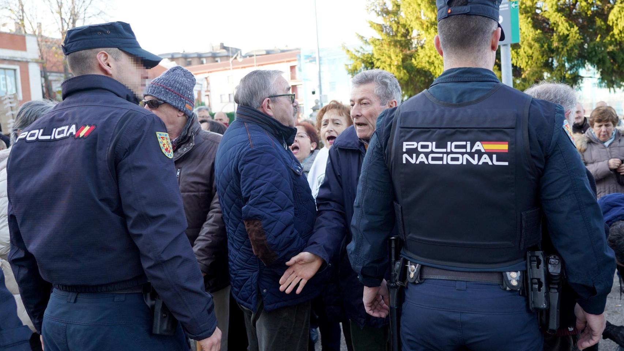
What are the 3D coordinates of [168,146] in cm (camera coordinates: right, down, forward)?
(-62, -13, 211)

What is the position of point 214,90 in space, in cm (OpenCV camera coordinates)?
(-1435, -1252, 7188)

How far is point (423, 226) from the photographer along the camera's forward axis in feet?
6.55

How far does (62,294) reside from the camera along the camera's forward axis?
2.04 m

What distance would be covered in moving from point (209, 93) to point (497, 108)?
73560mm

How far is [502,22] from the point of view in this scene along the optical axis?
16.7 ft

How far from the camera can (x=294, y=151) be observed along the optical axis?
18.8 feet

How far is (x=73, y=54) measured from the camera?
2105mm

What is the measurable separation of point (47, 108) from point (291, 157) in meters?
2.33

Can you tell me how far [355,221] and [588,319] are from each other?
3.51 ft

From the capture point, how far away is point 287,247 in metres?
2.62

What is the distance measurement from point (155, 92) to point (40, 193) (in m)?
1.41

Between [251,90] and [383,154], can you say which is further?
[251,90]

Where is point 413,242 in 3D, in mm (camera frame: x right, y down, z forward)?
(427, 281, 2053)

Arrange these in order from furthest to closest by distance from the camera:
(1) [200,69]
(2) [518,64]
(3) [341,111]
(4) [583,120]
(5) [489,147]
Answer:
1. (1) [200,69]
2. (2) [518,64]
3. (4) [583,120]
4. (3) [341,111]
5. (5) [489,147]

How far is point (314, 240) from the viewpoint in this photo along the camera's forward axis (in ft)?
8.97

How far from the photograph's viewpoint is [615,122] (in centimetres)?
578

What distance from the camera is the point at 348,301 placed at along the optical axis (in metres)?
2.90

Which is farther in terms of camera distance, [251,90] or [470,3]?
[251,90]

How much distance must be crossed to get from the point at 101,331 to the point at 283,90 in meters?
1.69

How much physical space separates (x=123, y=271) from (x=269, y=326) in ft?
3.41

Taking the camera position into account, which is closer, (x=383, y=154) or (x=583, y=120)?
(x=383, y=154)

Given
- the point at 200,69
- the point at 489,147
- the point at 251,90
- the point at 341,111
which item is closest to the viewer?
the point at 489,147
